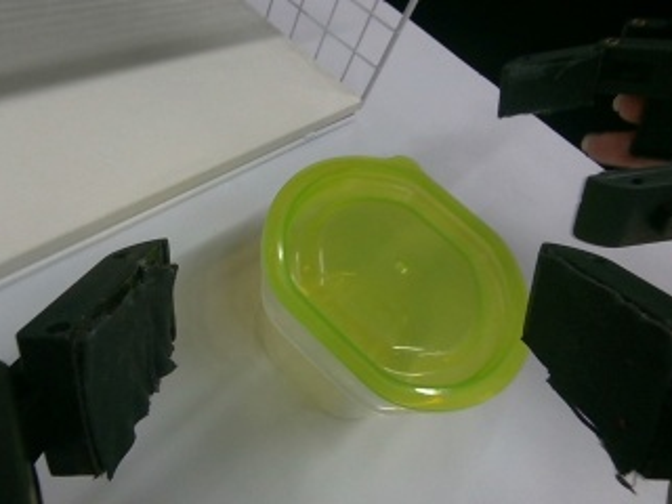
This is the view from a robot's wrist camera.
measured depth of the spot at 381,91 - 36.3 centimeters
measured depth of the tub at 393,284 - 16.6 centimeters
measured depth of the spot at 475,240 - 19.3 centimeters
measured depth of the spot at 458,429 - 20.8 centimeters
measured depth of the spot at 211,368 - 17.8 centimeters
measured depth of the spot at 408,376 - 14.3 centimeters
